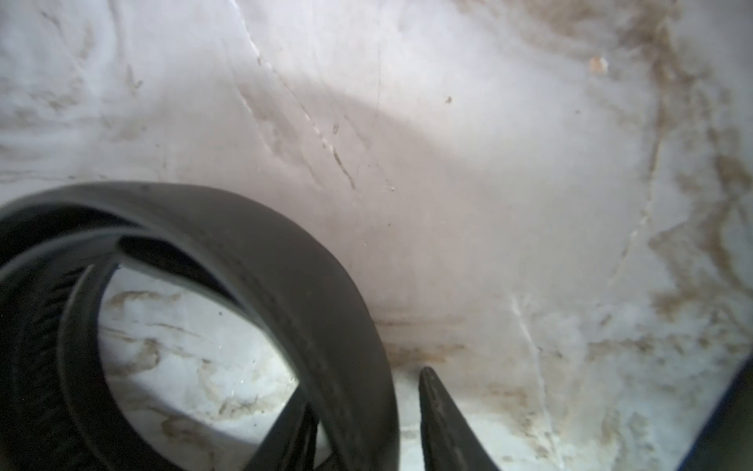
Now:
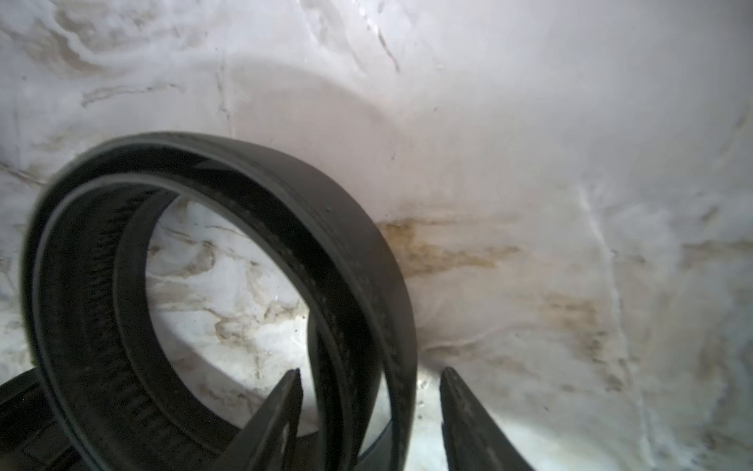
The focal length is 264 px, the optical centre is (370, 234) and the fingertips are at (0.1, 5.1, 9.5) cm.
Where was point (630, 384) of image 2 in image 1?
[554, 452]
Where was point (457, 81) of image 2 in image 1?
[408, 203]
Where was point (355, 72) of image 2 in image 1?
[312, 185]
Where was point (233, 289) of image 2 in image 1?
[182, 387]
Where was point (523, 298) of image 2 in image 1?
[469, 387]
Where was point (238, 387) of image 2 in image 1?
out of view
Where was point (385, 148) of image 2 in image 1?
[343, 256]
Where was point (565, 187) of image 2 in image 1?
[500, 296]
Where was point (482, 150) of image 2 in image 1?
[431, 262]
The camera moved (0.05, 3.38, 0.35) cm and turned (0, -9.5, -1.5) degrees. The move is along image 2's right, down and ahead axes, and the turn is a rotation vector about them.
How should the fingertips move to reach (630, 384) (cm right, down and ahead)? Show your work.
Match in image 1: (554, 452)
Lens distortion: small
Without the rotation = (554, 452) rotated by (0, 9.5, 1.5) degrees = (621, 490)
Disparity in y = 490 - 384 = 106 px
Pixels from centre = 490 - 234 = 256 px
Depth = (focal length * move down - pixels from centre * move ahead) / disparity = (264 * 3.38 - 256 * 0.35) / 106 = (892.32 - 89.6) / 106 = 802.72 / 106 = 7.6 cm
Right of the camera ~ 7.5 cm
Down from the camera ~ 4.1 cm
Offset = (right, down, depth) - fingertips = (7.5, 4.1, 7.6) - (0.1, 5.1, 9.5) = (7.4, -1.0, -1.9) cm
Between the fingers? no
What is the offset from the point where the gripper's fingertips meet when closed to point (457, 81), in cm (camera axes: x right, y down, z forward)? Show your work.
Match in image 1: (408, 203)
Lens distortion: small
Without the rotation = (408, 203) rotated by (0, 9.5, 1.5) degrees = (455, 203)
Disparity in y = 203 - 81 = 122 px
Pixels from centre = 203 - 234 = -31 px
Depth = (focal length * move down - pixels from centre * move ahead) / disparity = (264 * 3.38 - (-31) * 0.35) / 122 = (892.32 - (-10.85)) / 122 = 903.17 / 122 = 7.4 cm
Right of the camera ~ 2.4 cm
Down from the camera ~ -4.0 cm
Offset = (right, down, depth) - fingertips = (2.4, -4.0, 7.4) - (0.1, 5.1, 9.5) = (2.3, -9.1, -2.1) cm
Between the fingers? no
